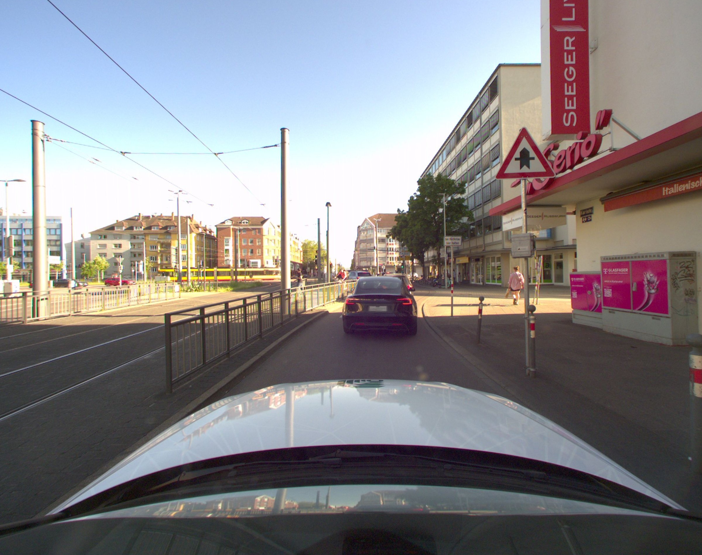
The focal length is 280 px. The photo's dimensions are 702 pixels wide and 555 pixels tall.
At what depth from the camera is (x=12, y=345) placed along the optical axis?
6206mm

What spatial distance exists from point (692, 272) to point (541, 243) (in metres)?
22.6

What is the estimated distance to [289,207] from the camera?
1023cm

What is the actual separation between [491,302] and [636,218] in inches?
297

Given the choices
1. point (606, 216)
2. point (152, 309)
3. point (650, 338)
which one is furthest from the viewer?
point (152, 309)

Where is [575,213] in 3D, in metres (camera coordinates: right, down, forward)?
(6.33, -1.78, 7.84)

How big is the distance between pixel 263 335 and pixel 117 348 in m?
2.74

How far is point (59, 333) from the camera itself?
7.44 meters

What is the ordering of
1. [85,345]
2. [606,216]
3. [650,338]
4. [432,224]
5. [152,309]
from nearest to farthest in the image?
[650,338], [85,345], [606,216], [152,309], [432,224]

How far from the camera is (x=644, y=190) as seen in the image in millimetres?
5588

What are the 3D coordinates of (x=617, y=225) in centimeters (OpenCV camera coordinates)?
(636, -123, 661)

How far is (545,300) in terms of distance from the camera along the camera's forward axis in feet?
48.1

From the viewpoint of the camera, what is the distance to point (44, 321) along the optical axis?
9219mm

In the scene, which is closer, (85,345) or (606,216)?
(85,345)

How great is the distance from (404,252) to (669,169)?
43.4 m

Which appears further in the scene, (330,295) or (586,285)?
(330,295)

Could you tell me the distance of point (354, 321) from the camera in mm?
6545

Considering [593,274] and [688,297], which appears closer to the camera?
[688,297]

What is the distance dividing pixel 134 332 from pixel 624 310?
37.7ft

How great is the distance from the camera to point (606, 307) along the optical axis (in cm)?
643

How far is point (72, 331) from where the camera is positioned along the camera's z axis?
7712 mm

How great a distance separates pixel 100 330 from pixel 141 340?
7.65 feet

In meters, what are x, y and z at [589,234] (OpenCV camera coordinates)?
(6.37, -1.14, 7.43)
